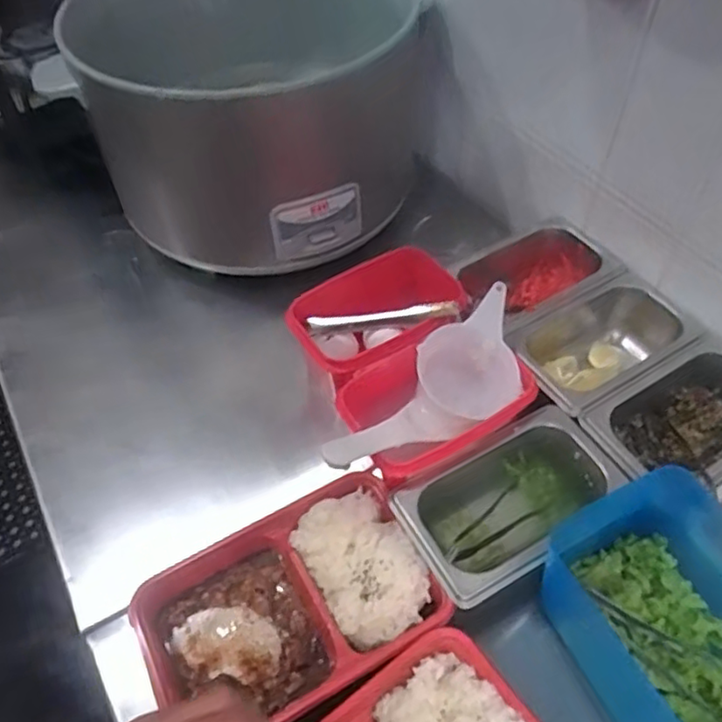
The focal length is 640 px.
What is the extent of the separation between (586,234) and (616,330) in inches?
4.18

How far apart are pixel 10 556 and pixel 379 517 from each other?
3.909 ft

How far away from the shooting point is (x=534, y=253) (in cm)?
70.5

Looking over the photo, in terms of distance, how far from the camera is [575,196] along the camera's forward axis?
0.68m

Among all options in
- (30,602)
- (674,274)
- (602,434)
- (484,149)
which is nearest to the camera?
(602,434)

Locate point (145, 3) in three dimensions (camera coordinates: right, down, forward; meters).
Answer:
(-0.253, -0.421, 0.755)

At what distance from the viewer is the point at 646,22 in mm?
542

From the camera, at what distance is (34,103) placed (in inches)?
33.72

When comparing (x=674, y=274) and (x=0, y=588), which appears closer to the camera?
(x=674, y=274)

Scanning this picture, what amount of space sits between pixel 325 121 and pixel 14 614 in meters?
1.18

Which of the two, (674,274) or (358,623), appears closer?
(358,623)

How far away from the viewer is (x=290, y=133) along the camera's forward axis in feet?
2.62

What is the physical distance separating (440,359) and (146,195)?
1.621 feet

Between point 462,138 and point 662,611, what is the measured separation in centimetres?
58.7

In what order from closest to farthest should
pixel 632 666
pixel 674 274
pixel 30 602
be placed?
pixel 632 666 < pixel 674 274 < pixel 30 602

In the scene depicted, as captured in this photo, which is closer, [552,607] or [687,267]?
[552,607]

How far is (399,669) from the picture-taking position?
1.470 ft

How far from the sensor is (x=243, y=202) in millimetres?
885

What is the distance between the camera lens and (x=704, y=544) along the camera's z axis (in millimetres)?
477

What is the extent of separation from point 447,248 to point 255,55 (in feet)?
1.34

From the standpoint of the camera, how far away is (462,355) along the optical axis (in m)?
0.58

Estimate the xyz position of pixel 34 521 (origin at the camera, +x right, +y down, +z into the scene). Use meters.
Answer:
(-0.723, 0.355, 1.421)

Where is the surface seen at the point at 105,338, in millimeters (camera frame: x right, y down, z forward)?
(-288, -25, 724)
